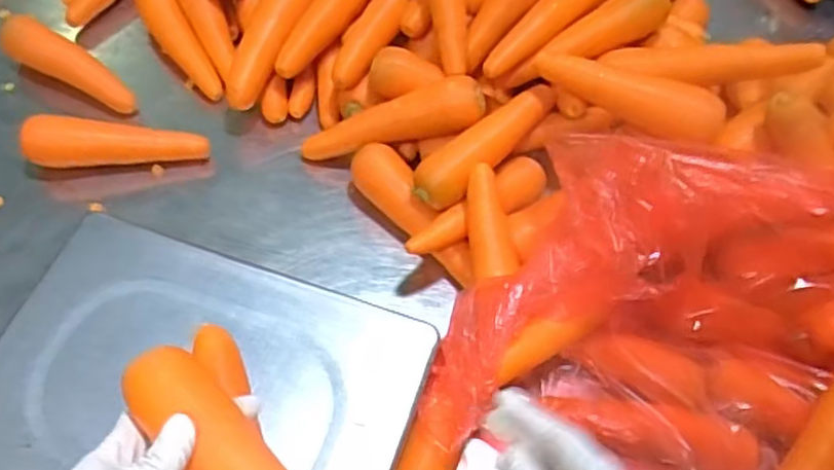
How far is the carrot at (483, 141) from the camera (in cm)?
63.5
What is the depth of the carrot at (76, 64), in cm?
76.1
